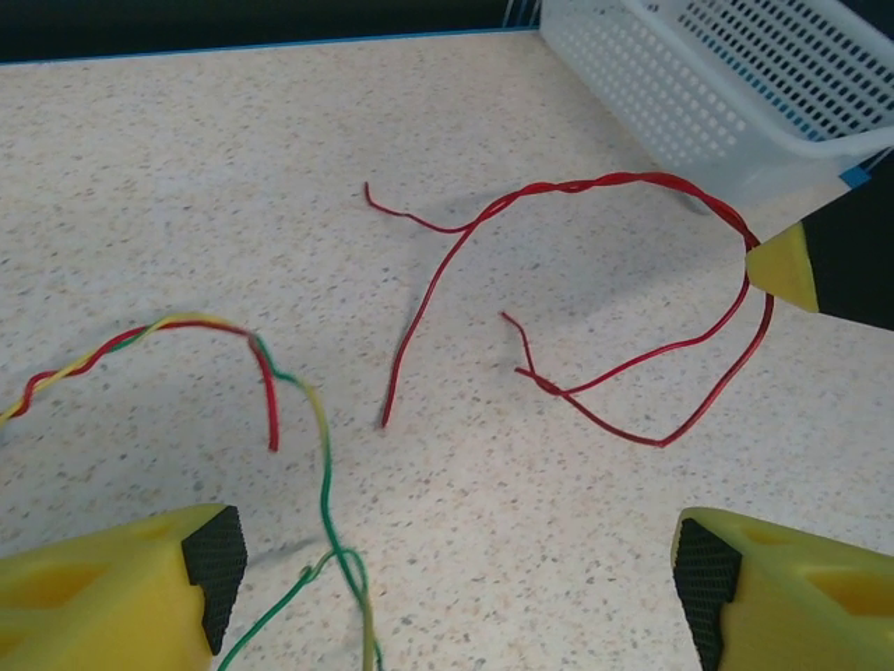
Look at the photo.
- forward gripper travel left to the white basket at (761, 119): 12.9 inches
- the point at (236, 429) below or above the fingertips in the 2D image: above
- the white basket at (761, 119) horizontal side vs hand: right
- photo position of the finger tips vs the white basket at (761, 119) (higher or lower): lower
